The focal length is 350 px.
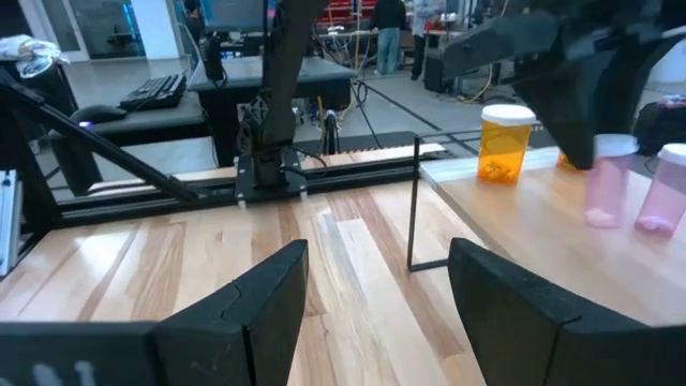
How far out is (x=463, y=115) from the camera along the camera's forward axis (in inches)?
154.29

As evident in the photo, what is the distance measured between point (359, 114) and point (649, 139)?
267.3 cm

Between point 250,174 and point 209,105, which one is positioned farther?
point 209,105

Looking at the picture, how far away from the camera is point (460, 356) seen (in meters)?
0.333

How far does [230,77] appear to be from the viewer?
0.901 metres

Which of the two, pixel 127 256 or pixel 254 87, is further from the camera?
pixel 254 87

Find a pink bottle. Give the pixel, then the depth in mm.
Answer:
(604, 188), 226 mm

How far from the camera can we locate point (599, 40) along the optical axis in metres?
0.190

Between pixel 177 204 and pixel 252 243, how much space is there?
18.2 cm

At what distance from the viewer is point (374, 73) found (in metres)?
4.874

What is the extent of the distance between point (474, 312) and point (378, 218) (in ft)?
1.547

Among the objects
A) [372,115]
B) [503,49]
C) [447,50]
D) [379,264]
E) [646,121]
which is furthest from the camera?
[372,115]

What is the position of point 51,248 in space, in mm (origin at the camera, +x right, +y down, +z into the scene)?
(-443, 80, 512)

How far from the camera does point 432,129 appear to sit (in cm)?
349.3

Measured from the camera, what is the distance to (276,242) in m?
0.508

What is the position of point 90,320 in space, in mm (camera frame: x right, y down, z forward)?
(-292, 142, 388)

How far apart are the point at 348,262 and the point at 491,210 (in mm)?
227

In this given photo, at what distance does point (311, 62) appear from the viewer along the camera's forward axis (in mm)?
1165
